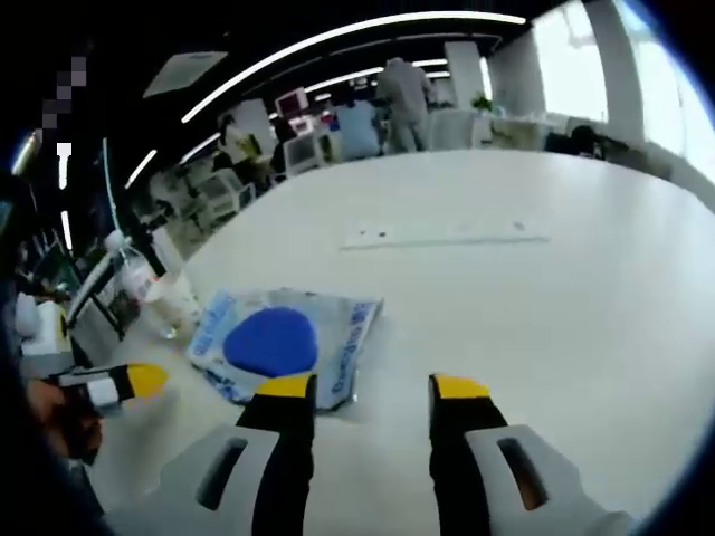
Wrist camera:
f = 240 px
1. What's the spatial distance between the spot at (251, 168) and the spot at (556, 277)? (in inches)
129.9 inches
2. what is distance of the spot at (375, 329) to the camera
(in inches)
8.2 inches
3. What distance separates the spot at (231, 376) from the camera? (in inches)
7.2 inches
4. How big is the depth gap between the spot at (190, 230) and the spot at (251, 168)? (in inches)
22.5 inches
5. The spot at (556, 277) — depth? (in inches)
7.7 inches
